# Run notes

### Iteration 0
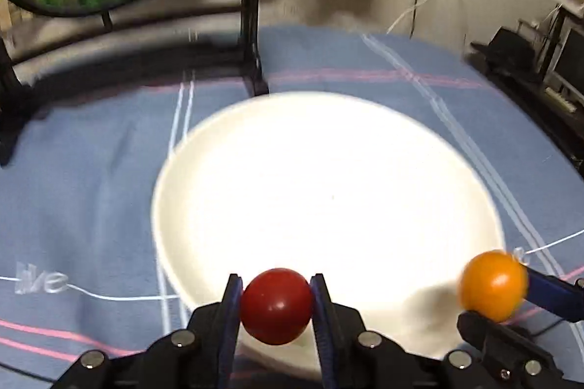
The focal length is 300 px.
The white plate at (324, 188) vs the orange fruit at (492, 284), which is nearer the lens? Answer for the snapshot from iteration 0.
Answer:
the orange fruit

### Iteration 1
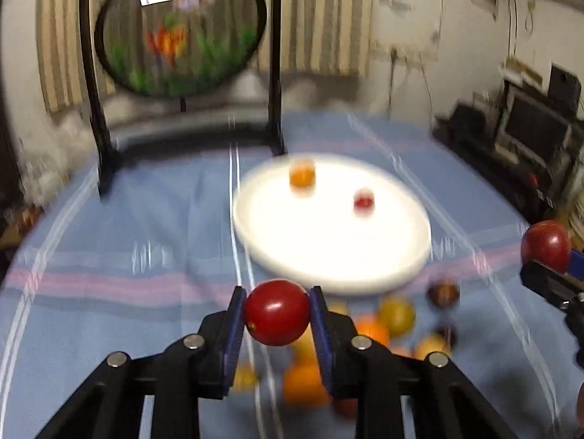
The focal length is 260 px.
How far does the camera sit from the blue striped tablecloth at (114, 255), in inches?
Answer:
11.1 inches

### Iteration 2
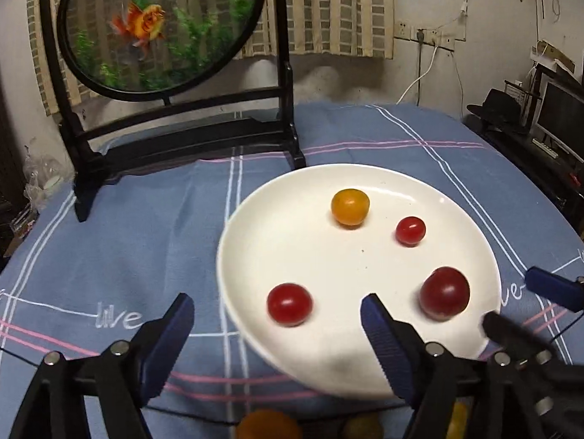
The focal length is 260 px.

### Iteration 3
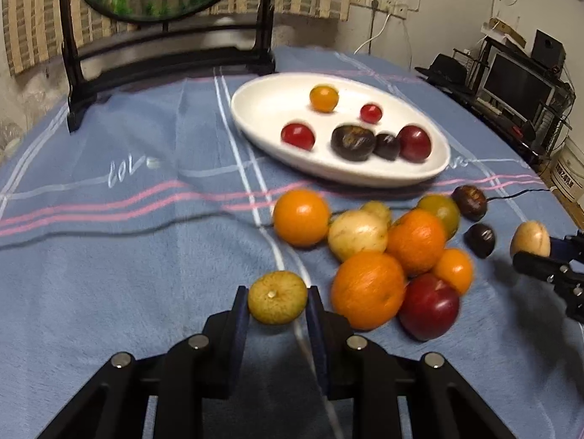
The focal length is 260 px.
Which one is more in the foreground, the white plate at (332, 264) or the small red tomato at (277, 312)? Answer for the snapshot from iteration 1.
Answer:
the small red tomato
